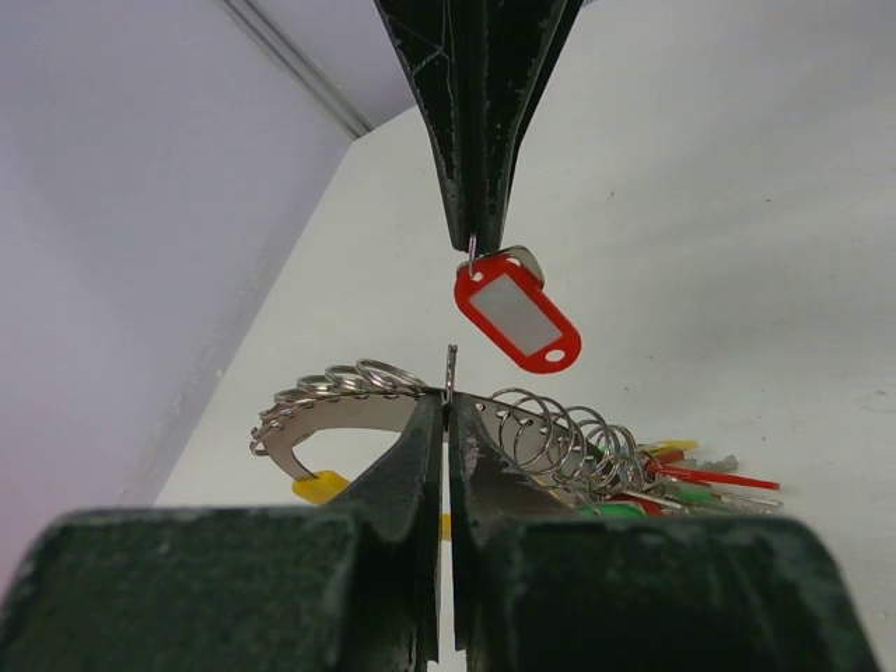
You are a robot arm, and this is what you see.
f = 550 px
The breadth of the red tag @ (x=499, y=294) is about 2.1 centimetres.
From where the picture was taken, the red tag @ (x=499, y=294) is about 15.4 centimetres away.
